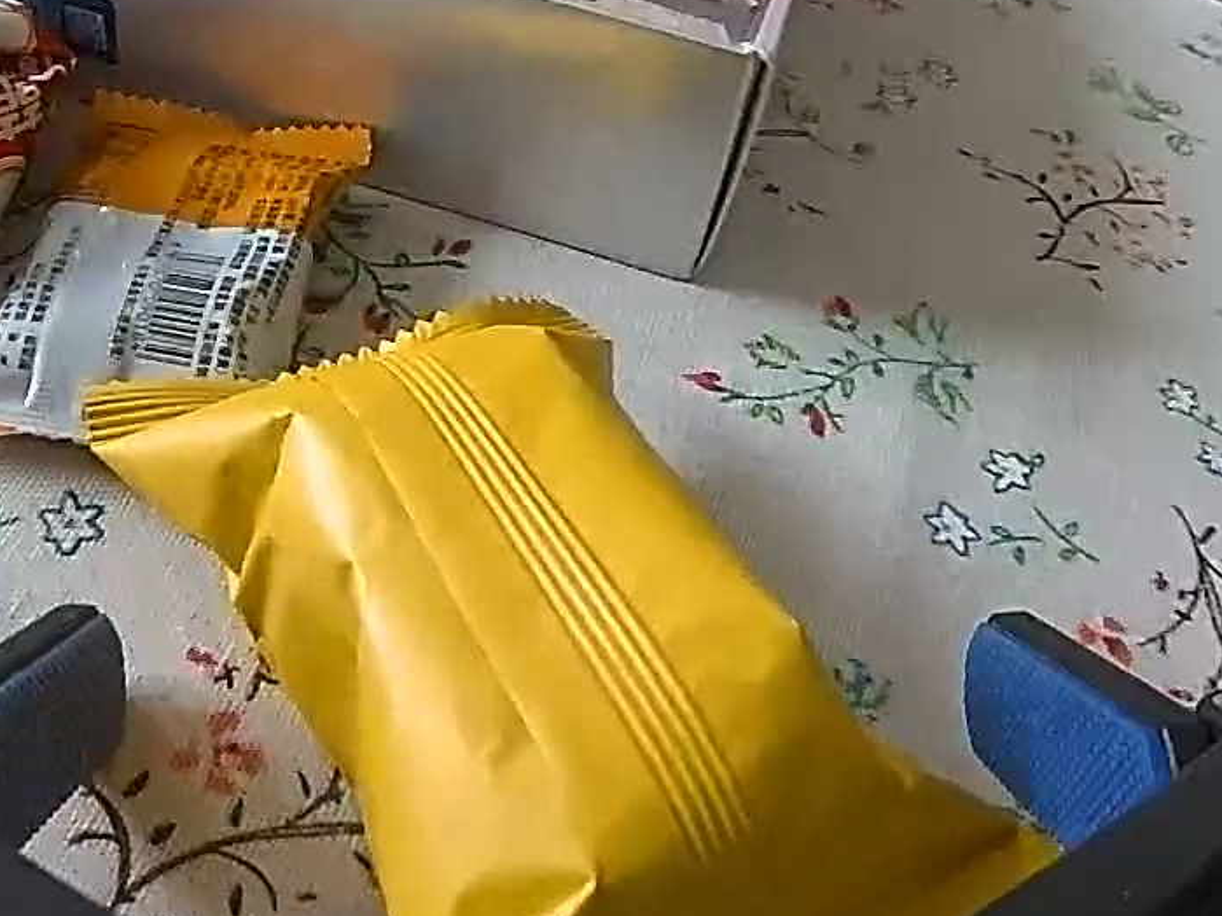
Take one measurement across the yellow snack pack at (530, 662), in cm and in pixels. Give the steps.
Real size ≈ 4.5 cm
Opposite edges: (360, 815), (702, 510)
Apparent size = √((702 − 360)² + (815 − 510)²) = 458 px
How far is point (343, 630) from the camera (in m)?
0.125
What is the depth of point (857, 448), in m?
0.200
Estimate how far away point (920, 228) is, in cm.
24.4
